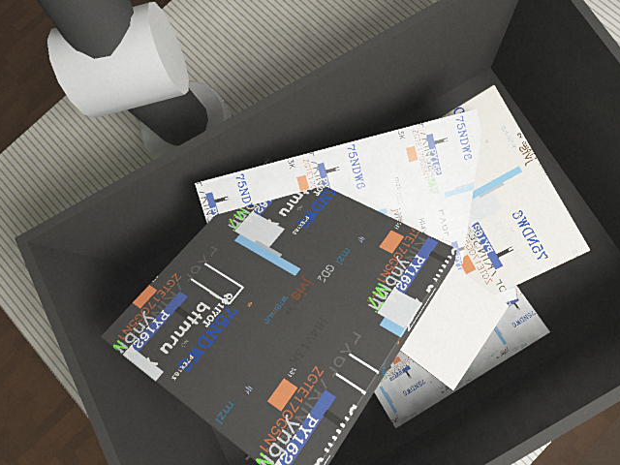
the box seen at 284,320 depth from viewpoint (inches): 16.7
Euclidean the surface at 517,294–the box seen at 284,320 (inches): 11.7
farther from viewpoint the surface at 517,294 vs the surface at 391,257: surface at 517,294
